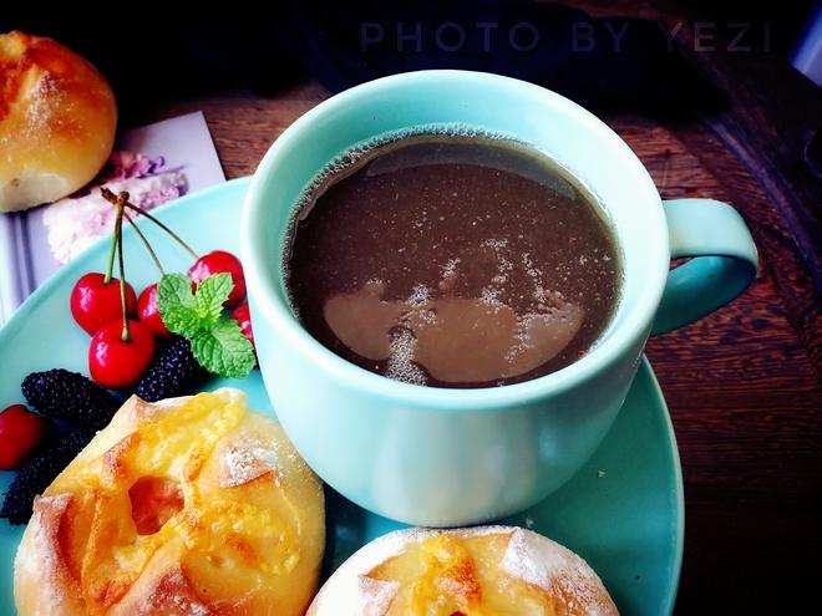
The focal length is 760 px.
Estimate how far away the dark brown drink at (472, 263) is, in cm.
17.5
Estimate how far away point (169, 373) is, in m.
0.215
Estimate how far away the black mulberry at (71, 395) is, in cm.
20.6
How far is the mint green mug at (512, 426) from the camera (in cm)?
16.6
